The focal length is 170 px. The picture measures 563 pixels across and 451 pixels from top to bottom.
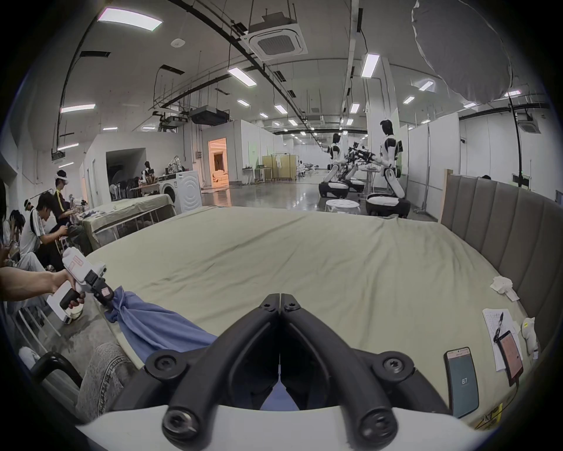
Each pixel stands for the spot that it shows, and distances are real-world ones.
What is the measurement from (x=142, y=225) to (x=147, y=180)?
4.619 feet

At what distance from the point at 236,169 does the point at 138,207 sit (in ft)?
19.743

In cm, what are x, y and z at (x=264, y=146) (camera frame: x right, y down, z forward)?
(-80.7, -382.4, 743.7)

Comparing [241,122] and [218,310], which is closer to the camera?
[218,310]

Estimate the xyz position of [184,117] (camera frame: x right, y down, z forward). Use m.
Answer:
(-4.390, -4.880, 5.648)

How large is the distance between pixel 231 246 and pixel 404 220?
3.388ft

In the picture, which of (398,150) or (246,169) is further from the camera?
(246,169)

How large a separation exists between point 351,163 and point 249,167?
4.490 meters

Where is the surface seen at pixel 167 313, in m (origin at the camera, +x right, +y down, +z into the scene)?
(-0.267, 0.205, 0.293)

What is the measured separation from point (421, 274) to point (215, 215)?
119.3 cm

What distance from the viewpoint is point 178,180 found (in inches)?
93.07

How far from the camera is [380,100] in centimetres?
389.0

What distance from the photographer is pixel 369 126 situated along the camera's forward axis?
14.810 feet

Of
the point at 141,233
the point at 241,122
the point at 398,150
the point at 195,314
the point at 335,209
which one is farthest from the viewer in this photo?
the point at 241,122

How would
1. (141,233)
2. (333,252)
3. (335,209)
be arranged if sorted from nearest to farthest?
(333,252) < (141,233) < (335,209)

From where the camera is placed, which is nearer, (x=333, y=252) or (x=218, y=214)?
(x=333, y=252)

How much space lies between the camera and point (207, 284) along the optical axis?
41.8 cm

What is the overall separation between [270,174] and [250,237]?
742.2cm

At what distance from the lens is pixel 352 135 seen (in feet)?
22.068

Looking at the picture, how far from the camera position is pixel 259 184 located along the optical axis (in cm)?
705.3

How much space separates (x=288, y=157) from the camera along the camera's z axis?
23.364 ft

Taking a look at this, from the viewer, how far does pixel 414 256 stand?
492mm

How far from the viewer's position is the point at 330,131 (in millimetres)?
6876
